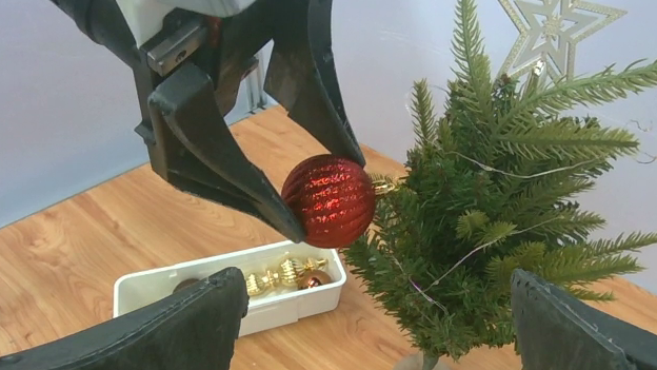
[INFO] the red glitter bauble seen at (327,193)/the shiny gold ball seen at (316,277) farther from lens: shiny gold ball
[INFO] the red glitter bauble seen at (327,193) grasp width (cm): 5
